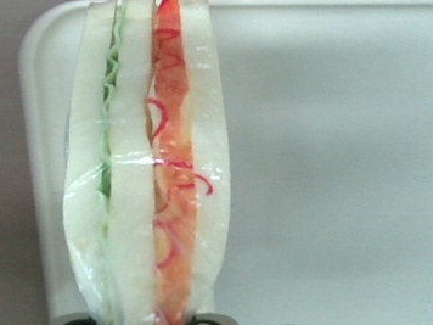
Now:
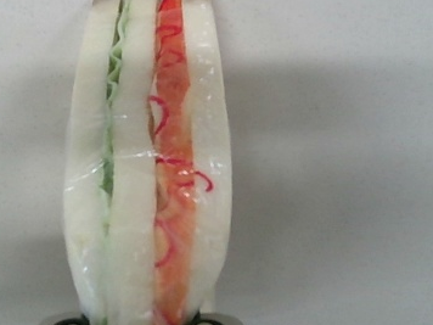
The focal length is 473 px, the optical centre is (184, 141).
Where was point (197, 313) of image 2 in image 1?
on the gripper
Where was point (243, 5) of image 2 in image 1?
out of view
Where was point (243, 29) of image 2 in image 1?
out of view
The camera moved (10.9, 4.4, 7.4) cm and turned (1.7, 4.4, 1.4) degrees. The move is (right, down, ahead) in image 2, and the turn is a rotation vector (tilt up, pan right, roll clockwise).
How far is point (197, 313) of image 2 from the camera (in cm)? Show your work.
In image 1: it moves with the camera, so can't triangulate
Depth ≈ 12.4 cm
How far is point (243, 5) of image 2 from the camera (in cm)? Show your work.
In image 1: out of view, so can't triangulate
Depth ≈ 19.3 cm
